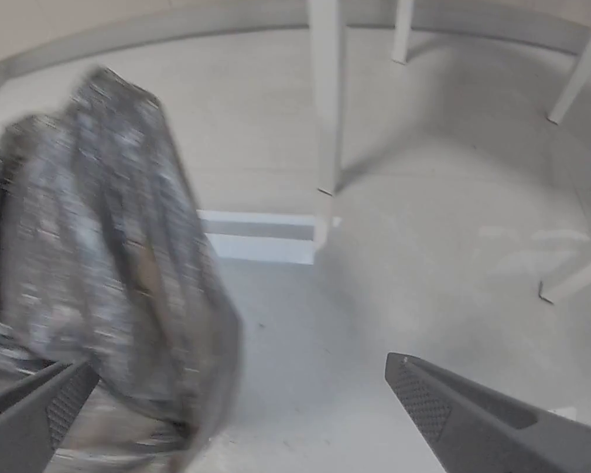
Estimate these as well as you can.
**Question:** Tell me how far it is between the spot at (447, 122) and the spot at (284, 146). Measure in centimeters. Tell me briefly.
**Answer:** Somewhere around 28.7 cm.

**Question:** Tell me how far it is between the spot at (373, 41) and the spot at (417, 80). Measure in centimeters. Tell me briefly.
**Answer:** Somewhere around 16.4 cm.

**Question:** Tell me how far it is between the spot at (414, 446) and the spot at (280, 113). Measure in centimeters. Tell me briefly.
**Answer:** Somewhere around 52.0 cm.

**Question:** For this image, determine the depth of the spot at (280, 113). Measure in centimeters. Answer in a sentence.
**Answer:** It's about 51.2 cm away.

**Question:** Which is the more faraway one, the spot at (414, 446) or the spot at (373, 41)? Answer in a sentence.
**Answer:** I'd go with the spot at (373, 41).

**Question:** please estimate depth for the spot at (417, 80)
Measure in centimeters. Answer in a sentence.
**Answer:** It's roughly 53.6 cm from the lens.

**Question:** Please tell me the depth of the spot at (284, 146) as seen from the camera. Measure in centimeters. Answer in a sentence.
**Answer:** It's roughly 47.5 cm from the lens.

